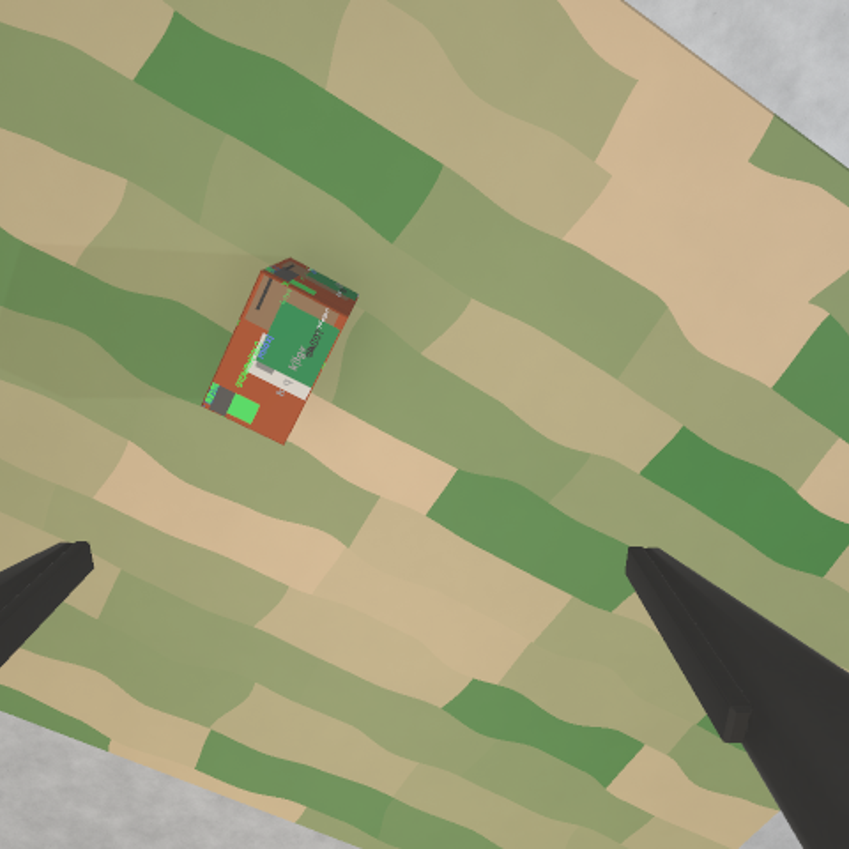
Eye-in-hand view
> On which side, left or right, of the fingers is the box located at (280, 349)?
Left
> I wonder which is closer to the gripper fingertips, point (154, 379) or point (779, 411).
Point (154, 379)
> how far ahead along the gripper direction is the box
~18.5 cm
